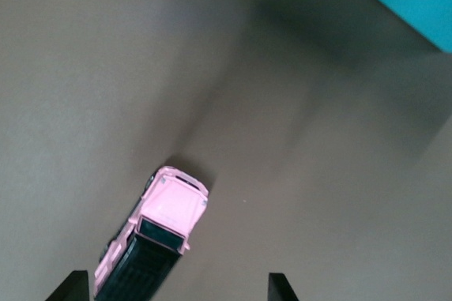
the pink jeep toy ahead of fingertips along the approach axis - 33 mm
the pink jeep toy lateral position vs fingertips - left by 29 mm
